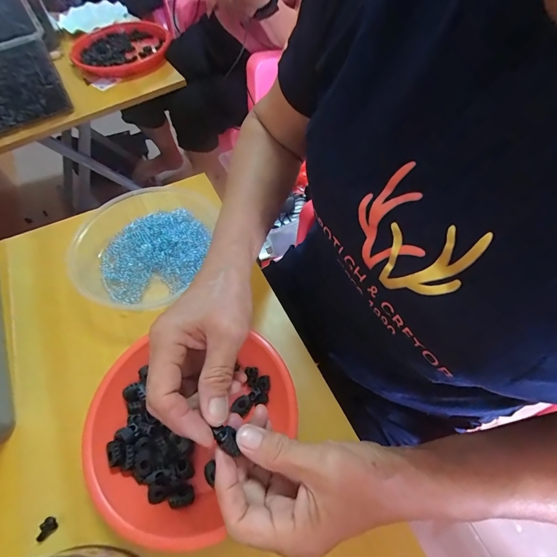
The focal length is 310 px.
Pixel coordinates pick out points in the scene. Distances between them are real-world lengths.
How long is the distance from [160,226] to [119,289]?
99 millimetres

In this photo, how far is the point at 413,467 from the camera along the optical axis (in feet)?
0.692

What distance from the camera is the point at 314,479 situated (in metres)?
0.193

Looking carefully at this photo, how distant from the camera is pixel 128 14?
2.785 feet

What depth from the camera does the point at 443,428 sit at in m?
0.414

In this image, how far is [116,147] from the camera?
1.087 m

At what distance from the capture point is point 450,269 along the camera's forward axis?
0.183m

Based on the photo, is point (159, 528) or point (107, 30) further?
point (107, 30)

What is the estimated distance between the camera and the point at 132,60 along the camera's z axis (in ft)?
2.433

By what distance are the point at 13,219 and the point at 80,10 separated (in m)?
0.736

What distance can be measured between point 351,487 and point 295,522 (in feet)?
0.129

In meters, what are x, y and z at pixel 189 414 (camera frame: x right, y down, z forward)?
(-0.058, 0.088, 0.202)

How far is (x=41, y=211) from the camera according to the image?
122.3 centimetres

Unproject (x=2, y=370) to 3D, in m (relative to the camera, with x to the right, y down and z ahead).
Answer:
(-0.320, 0.107, 0.361)

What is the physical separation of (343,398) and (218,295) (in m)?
0.257

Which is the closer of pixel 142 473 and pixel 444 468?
pixel 444 468

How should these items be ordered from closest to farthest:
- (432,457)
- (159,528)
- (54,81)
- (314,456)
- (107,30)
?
1. (314,456)
2. (432,457)
3. (159,528)
4. (54,81)
5. (107,30)

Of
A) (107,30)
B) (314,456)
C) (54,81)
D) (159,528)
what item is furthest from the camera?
(107,30)

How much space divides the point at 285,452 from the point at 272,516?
0.036 metres

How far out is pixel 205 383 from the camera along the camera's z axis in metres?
0.215

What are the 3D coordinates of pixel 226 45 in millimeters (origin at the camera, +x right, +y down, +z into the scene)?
(-135, -610, 816)

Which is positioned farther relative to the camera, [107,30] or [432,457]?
[107,30]

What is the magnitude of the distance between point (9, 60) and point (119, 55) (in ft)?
0.769
